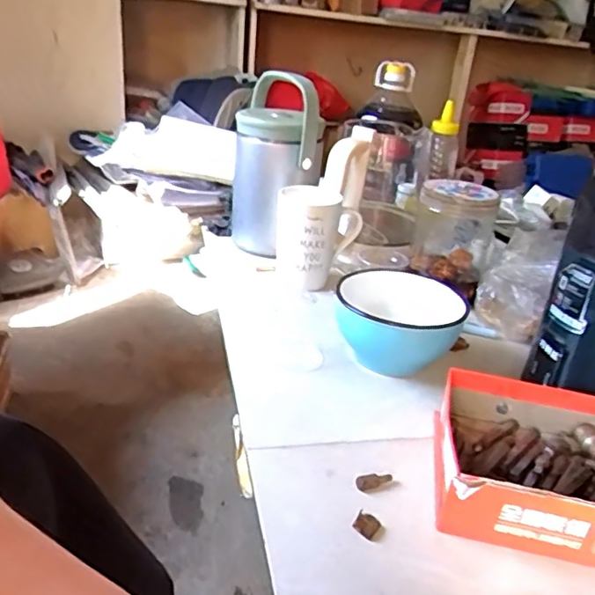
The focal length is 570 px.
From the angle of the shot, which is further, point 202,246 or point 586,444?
point 202,246

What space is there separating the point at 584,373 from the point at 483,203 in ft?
0.83

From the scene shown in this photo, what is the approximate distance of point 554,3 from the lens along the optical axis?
7.686ft

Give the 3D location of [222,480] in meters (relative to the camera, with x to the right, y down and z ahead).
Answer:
(-0.134, 0.326, 1.019)

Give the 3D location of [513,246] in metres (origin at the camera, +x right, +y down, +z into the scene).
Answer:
(0.300, -0.070, 0.792)

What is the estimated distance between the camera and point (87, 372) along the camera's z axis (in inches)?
50.85

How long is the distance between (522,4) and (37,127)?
6.372 ft

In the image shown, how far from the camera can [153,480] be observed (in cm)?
101.4

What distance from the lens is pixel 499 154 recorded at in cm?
255.8

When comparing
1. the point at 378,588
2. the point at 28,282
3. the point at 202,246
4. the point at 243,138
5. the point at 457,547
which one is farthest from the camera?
the point at 202,246

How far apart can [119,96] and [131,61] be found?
0.39 m

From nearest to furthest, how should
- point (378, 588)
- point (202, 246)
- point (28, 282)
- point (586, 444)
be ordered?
point (378, 588) < point (586, 444) < point (28, 282) < point (202, 246)

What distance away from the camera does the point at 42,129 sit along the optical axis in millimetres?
1703

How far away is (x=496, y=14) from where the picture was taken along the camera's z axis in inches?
89.58

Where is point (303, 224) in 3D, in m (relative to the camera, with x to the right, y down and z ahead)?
(0.007, -0.094, 0.726)

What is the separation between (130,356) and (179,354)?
0.383 feet

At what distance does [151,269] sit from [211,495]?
40.62 inches

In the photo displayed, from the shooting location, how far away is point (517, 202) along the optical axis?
1.02m

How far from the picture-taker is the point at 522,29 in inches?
89.19

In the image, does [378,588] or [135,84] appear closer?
[378,588]

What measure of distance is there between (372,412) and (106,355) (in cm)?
98.7

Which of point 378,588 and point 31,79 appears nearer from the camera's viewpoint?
point 378,588

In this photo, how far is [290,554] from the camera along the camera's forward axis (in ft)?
1.26
